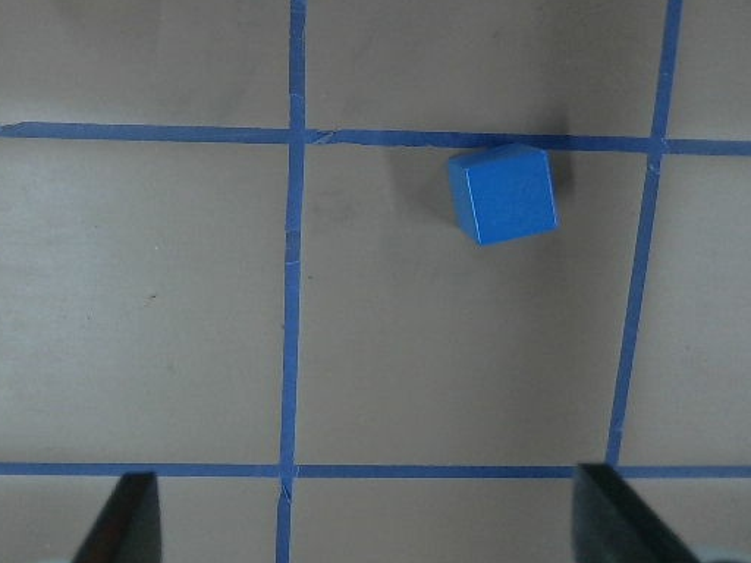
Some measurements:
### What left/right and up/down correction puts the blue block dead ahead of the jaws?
Right by 99 millimetres; up by 61 millimetres.

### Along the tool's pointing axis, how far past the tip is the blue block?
246 millimetres.

